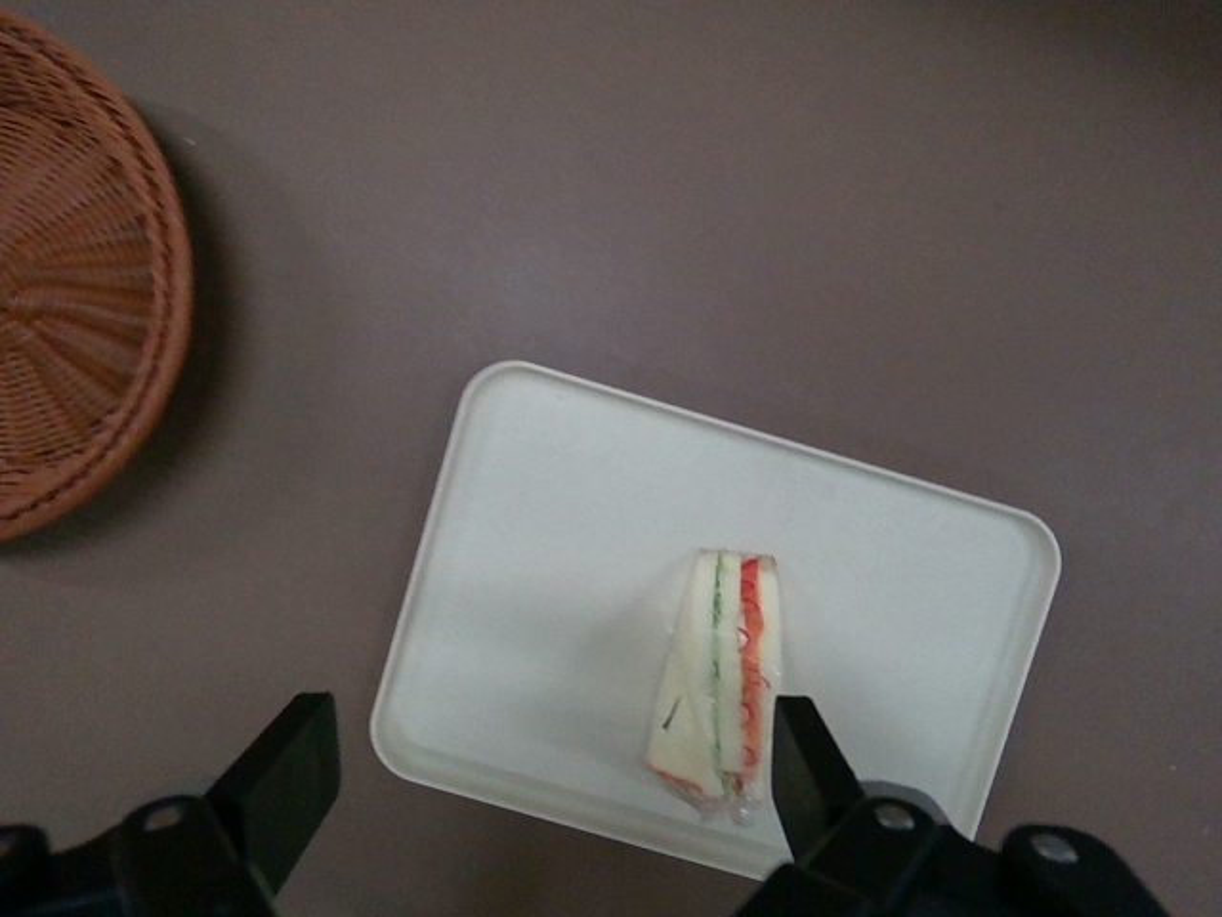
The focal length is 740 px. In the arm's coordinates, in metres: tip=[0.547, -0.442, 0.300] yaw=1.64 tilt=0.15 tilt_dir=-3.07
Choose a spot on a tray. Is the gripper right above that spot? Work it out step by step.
Tray: at (579, 497)
Going straight down, the gripper lands at: (594, 548)
Gap right in the picture ≈ -0.009 m
Gap up in the picture ≈ 0.032 m
Picture right, in the arm's axes = (cos(yaw), sin(yaw)) = (cos(1.64), sin(1.64)) = (-0.069, 0.998)
Picture up, in the arm's axes = (-sin(yaw), cos(yaw)) = (-0.998, -0.069)
Move = gap right × picture right + gap up × picture up = -0.009 × (-0.069, 0.998) + 0.032 × (-0.998, -0.069) = (-0.031, -0.011) m
New position = tip + move = (0.547, -0.442) + (-0.031, -0.011) = (0.516, -0.453) m
Length of the move = √((-0.031)² + (-0.011)²) = 0.033 m
Lined up (within 0.02 m)? 0.033 ≥ 0.02, so no
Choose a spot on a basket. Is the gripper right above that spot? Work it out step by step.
Basket: at (96, 249)
Going straight down, the gripper lands at: (594, 548)
Gap right in the picture ≈ -0.289 m
Gap up in the picture ≈ 0.182 m
Picture right, in the arm's axes = (cos(yaw), sin(yaw)) = (cos(1.64), sin(1.64)) = (-0.069, 0.998)
Picture up, in the arm's axes = (-sin(yaw), cos(yaw)) = (-0.998, -0.069)
Move = gap right × picture right + gap up × picture up = -0.289 × (-0.069, 0.998) + 0.182 × (-0.998, -0.069) = (-0.162, -0.301) m
New position = tip + move = (0.547, -0.442) + (-0.162, -0.301) = (0.385, -0.743) m
Length of the move = √((-0.162)² + (-0.301)²) = 0.342 m
Lined up (within 0.02 m)? 0.342 ≥ 0.02, so no
